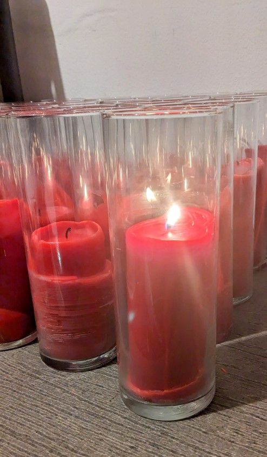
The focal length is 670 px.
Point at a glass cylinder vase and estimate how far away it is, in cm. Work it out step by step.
Position in the image: (164, 257)
Endpoints: (162, 112), (166, 419)
Size in the image = √((166 - 162)² + (419 - 112)²) = 307 px
Actual size ≈ 27.4 cm
Distance = focal length · actual size / size in the image = 670 · 27.4 / 307 = 59.8 cm
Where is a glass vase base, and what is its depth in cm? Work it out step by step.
Position in the image: (167, 410)
Endpoints: (127, 406), (209, 403)
Size in the image = √((209 - 127)² + (406 - 403)²) = 82 px
Actual size ≈ 7.3 cm
Distance = focal length · actual size / size in the image = 670 · 7.3 / 82 = 59.6 cm
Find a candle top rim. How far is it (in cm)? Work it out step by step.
Position in the image: (176, 232)
Endpoints: (125, 234), (213, 222)
Size in the image = √((213 - 125)² + (234 - 222)²) = 89 px
Actual size ≈ 7.8 cm
Distance = focal length · actual size / size in the image = 670 · 7.8 / 89 = 58.7 cm
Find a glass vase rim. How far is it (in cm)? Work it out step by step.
Position in the image: (162, 113)
Endpoints: (101, 114), (221, 112)
Size in the image = √((221 - 101)² + (114 - 112)²) = 120 px
Actual size ≈ 10.3 cm
Distance = focal length · actual size / size in the image = 670 · 10.3 / 120 = 57.5 cm
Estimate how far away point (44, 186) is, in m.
0.665
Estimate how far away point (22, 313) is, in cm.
74.6
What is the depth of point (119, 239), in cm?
60.7
